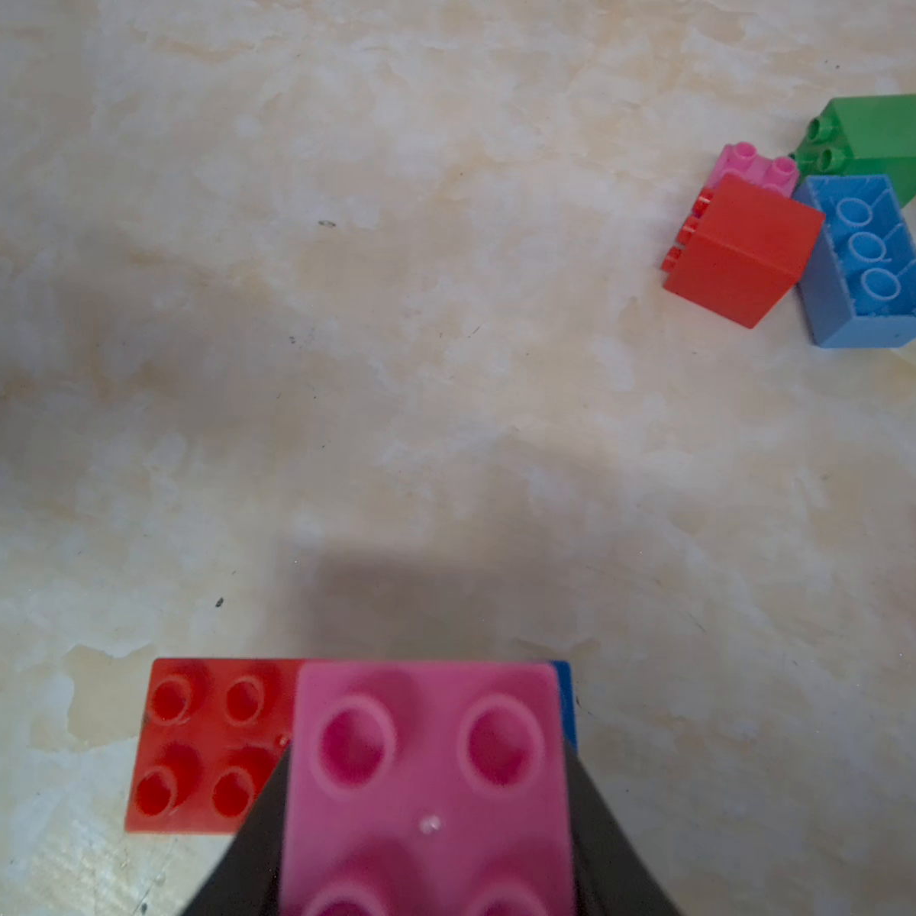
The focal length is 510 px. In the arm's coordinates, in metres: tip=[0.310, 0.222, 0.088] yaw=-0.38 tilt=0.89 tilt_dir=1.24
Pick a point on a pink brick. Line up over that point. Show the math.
Pink brick: at (425, 785)
Spot straight below the gripper: (431, 733)
Error right in the image ≈ 0.002 m
Error up in the image ≈ -0.002 m
Image right, in the arm's axes = (cos(yaw), sin(yaw)) = (cos(-0.38), sin(-0.38)) = (0.929, -0.371)
Image up, in the arm's axes = (-sin(yaw), cos(yaw)) = (0.371, 0.929)
Move = error right × image right + error up × image up = 0.002 × (0.929, -0.371) + (-0.002) × (0.371, 0.929) = (0.001, -0.003) m
Goal = tip + move = (0.310, 0.222) + (0.001, -0.003) = (0.311, 0.219) m
Distance to move = √(0.001² + (-0.003)²) = 0.003 m
Lined up already (within 0.02 m)? 0.003 < 0.02, so yes
